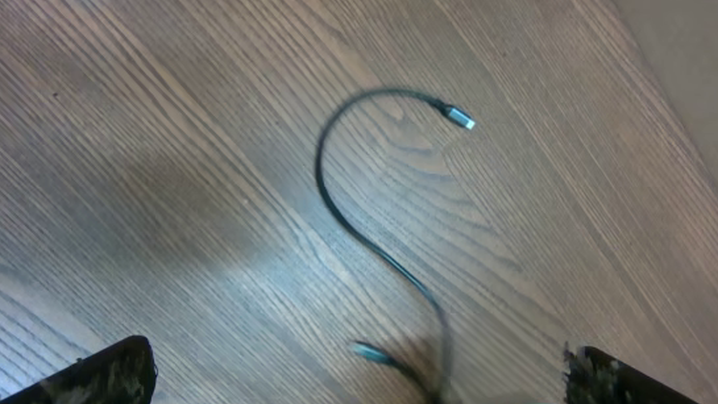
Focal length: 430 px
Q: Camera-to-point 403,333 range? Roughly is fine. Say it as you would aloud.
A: thirty-seven centimetres
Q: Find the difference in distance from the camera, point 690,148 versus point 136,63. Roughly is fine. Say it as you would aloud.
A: seventeen centimetres
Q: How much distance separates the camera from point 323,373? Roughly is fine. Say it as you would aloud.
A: thirty-five centimetres
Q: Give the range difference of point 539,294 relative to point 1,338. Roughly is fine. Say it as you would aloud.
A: thirteen centimetres
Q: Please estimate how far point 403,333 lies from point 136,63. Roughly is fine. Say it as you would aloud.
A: twenty-nine centimetres
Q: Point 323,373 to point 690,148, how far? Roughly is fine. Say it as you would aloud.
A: forty-six centimetres
